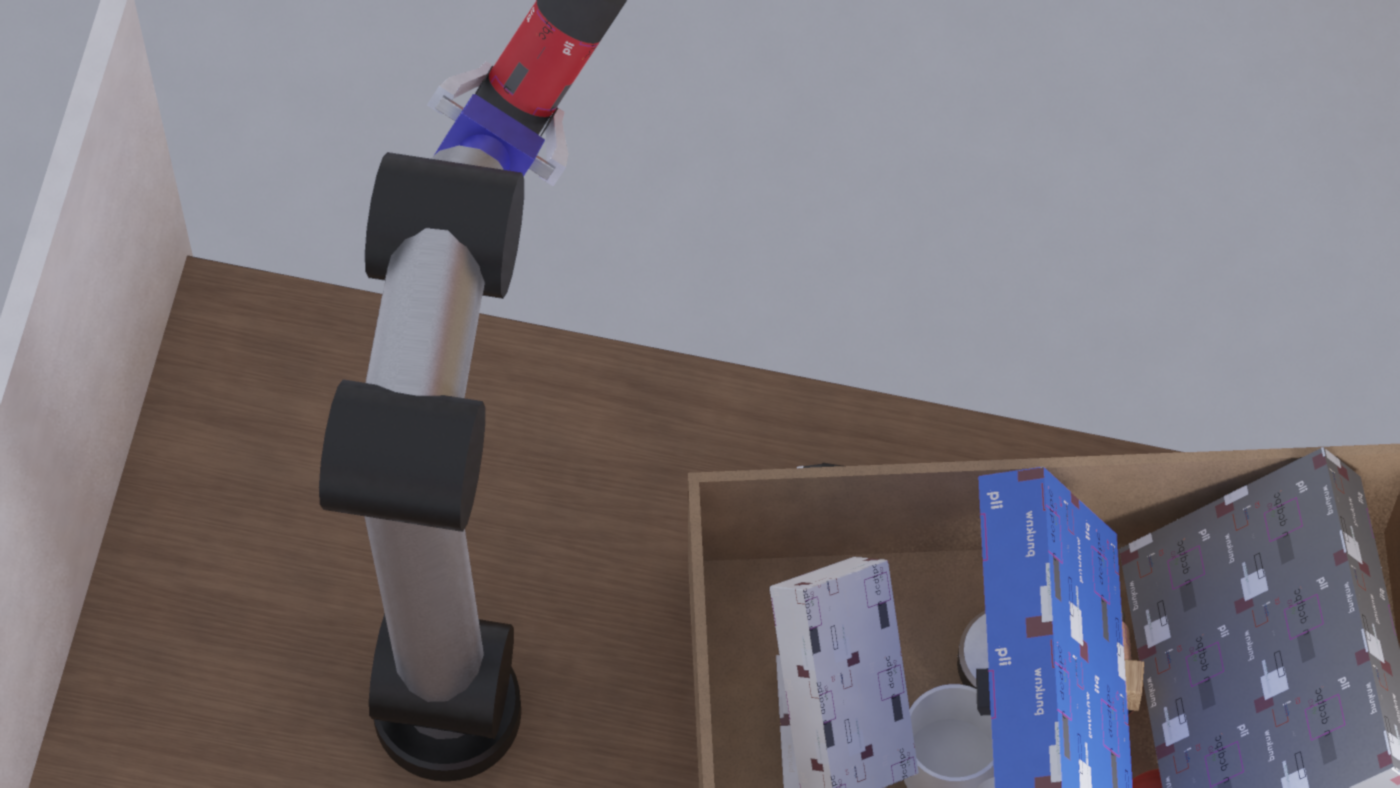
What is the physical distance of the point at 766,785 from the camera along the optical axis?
359.6 cm

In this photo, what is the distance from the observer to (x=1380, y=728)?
3.366 metres

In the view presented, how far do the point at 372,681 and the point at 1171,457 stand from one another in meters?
0.673

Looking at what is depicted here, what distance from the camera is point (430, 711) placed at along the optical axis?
137.90 inches

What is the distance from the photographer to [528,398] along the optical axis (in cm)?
374.7

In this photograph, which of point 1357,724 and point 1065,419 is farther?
point 1065,419

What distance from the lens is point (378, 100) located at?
15.387ft

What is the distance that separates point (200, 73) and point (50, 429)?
133.1cm

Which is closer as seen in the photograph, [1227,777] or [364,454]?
[364,454]

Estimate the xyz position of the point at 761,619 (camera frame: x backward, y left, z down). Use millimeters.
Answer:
(-3658, -52, 190)

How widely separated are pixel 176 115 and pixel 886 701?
149.8 cm

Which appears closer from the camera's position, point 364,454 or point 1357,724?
point 364,454

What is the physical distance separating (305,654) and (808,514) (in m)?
0.439

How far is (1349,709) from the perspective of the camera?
3393mm

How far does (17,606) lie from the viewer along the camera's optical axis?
3433mm

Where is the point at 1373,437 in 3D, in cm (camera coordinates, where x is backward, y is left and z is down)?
(-452.6, -70.1, 4.5)

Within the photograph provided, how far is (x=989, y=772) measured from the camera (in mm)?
3516
